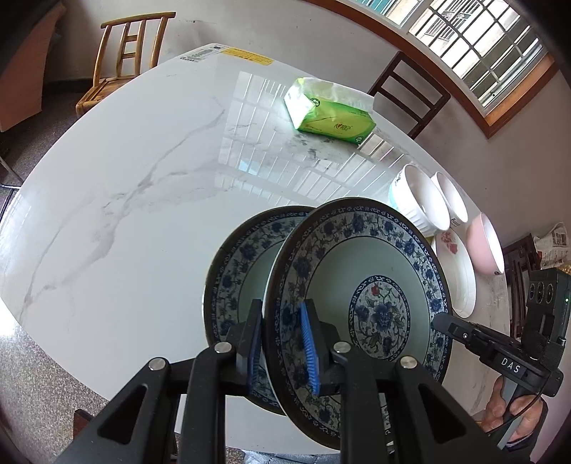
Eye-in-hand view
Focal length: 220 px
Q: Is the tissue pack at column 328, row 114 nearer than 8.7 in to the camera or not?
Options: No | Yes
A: No
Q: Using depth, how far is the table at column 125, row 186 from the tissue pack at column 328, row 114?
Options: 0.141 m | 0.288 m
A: 0.288 m
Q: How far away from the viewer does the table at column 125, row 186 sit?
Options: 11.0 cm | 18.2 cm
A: 18.2 cm
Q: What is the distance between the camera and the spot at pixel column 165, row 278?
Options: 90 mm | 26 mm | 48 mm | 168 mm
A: 168 mm
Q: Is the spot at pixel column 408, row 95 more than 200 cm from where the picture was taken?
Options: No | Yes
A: No
